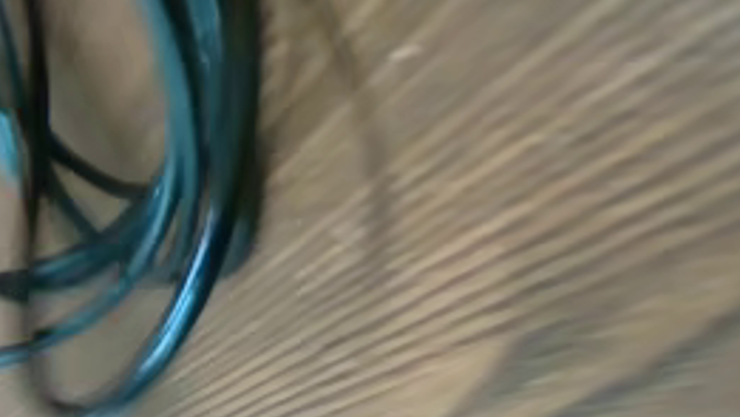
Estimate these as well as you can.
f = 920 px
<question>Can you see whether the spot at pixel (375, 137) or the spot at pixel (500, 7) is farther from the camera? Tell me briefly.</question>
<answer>The spot at pixel (375, 137) is further away.</answer>
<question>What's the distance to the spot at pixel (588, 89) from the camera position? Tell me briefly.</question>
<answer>Somewhere near 114 mm.</answer>
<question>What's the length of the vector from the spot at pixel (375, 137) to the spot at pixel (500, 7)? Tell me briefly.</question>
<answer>About 40 mm, straight-line.</answer>
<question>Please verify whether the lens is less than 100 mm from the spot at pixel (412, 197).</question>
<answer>no</answer>
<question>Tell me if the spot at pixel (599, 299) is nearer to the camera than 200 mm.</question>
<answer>yes</answer>
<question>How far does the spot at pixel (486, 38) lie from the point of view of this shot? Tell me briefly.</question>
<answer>It's about 126 mm away.</answer>
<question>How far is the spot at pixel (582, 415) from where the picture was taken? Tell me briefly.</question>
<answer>Its depth is about 134 mm.</answer>
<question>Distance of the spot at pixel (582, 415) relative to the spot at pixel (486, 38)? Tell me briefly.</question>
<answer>Close to 57 mm.</answer>
